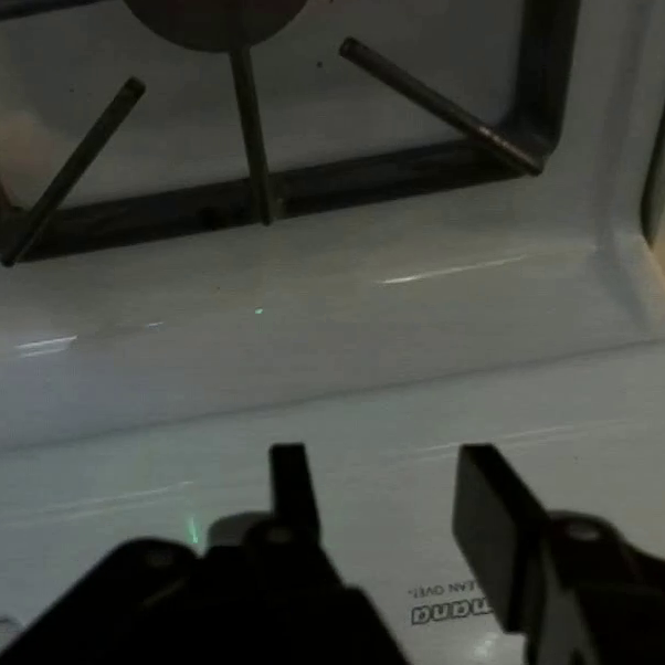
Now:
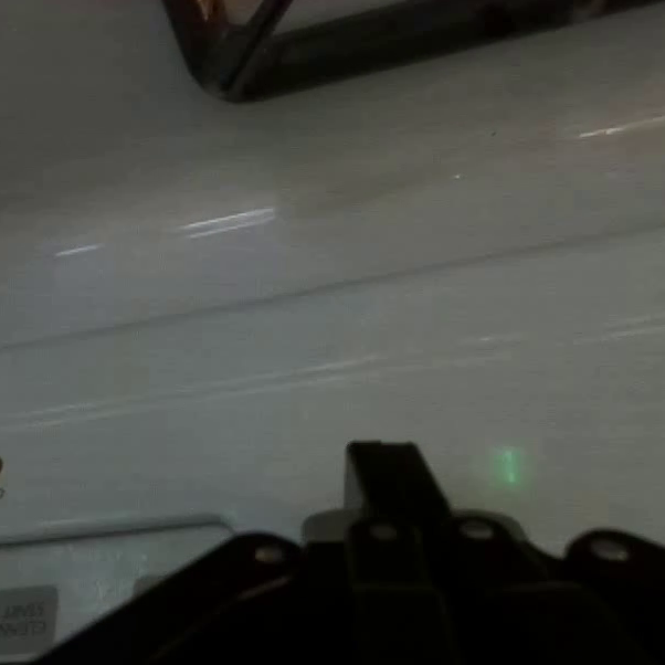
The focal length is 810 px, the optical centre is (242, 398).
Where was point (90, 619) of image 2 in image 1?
out of view
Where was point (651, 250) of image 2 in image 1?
[288, 423]
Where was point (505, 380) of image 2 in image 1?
[196, 514]
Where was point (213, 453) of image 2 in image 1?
[0, 569]
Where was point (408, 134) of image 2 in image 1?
[152, 288]
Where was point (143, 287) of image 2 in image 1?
out of view
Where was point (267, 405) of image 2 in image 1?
[39, 532]
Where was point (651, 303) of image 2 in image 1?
hidden
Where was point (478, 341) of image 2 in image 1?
[181, 486]
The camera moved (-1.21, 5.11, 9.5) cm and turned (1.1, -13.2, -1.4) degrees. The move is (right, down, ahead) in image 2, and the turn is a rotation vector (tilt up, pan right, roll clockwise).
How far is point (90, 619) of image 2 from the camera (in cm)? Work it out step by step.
Same point in image 1: out of view, so can't triangulate
Estimated depth ~ 19.8 cm
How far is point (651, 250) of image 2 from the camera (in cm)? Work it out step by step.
Same point in image 1: (288, 423)
Lens distortion: small
With the camera's turn undone = (288, 423) rotated by (-1.1, 13.2, 1.4) degrees = (480, 444)
Shift in y = 444 - 250 = 194 px
Pixels from centre = 444 - 398 = 46 px
Depth = (focal length * move down - pixels from centre * move ahead) / shift = (810 * 5.11 - 46 * 9.5) / 194 = (4139.1 - 437) / 194 = 3702.1 / 194 = 19.1 cm
